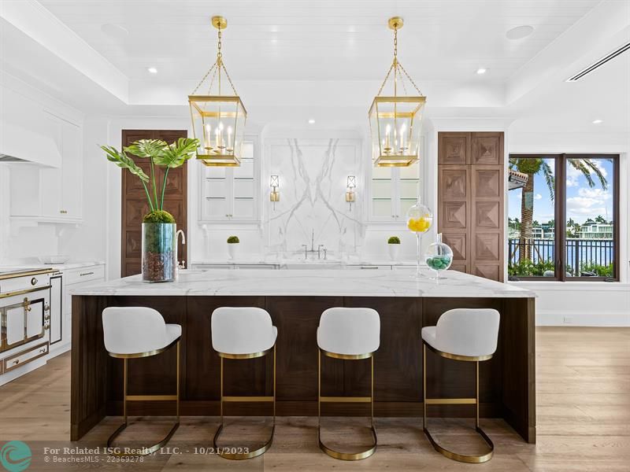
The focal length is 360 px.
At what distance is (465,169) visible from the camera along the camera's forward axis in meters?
4.89

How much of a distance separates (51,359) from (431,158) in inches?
198

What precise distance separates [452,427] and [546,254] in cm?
440

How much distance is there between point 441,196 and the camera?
4891mm

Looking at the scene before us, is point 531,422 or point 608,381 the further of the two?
point 608,381

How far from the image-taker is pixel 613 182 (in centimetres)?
571

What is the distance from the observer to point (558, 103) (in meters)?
4.36

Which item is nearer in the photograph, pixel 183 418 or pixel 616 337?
pixel 183 418

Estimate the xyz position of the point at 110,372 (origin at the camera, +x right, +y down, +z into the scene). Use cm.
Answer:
(-145, 97, 260)

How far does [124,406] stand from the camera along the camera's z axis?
2342 millimetres

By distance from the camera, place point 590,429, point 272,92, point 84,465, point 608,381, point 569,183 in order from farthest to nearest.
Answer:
point 569,183
point 272,92
point 608,381
point 590,429
point 84,465

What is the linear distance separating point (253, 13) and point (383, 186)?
114 inches

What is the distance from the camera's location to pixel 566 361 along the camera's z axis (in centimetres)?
380

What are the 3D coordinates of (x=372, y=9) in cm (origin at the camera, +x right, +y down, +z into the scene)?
(48, -188, 303)

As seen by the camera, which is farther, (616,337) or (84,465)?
(616,337)

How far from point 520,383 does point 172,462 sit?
87.1 inches

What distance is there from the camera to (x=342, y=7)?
3014 millimetres

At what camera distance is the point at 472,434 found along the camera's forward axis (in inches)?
94.0

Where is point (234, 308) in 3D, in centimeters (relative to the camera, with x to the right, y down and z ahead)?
(-47, 42, 212)

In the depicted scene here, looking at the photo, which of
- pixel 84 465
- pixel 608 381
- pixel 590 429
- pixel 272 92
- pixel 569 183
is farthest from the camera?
pixel 569 183

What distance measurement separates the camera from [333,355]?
2133 millimetres

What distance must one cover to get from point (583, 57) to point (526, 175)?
287 cm

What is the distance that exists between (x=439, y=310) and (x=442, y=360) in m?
0.36
